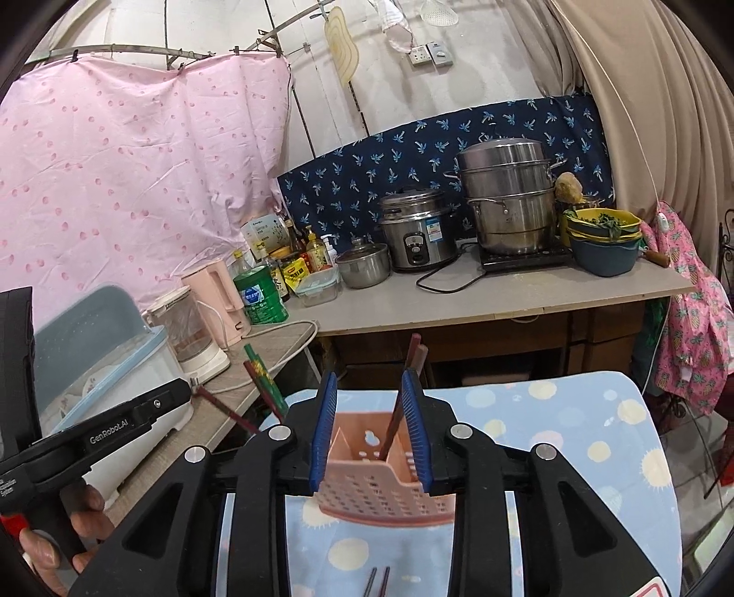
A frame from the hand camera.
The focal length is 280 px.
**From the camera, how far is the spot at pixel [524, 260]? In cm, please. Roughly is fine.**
70 cm

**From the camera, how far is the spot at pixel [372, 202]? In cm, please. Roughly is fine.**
115 cm

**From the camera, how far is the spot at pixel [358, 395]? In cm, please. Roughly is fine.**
52 cm

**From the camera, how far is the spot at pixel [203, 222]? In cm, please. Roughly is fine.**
84 cm

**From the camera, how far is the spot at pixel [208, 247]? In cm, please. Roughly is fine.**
87 cm

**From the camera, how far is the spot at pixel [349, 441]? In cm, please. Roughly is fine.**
30 cm

